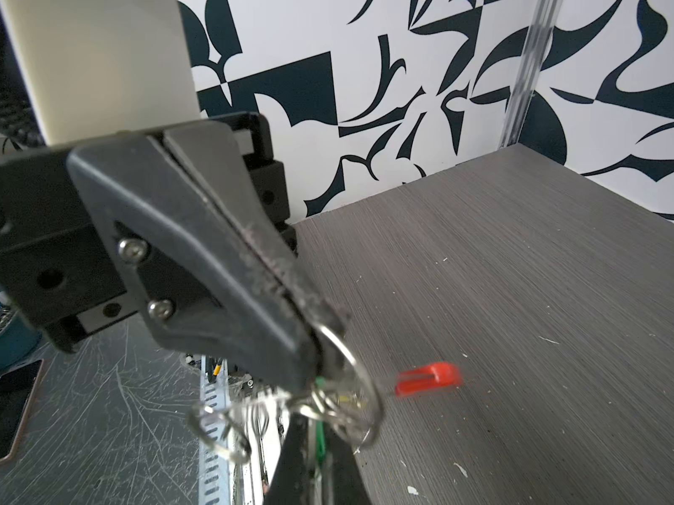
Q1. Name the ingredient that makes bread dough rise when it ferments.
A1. Yeast

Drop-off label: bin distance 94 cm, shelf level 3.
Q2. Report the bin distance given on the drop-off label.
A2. The bin distance is 94 cm.

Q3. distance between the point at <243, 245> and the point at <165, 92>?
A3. I'd say 7.8 centimetres.

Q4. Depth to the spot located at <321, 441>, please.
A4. The spot located at <321, 441> sits about 7.6 centimetres away.

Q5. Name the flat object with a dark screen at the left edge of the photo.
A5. It looks like a smartphone.

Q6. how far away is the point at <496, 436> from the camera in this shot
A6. Its depth is about 35.1 centimetres.

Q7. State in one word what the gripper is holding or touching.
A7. Wire

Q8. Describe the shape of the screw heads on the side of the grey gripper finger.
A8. Round

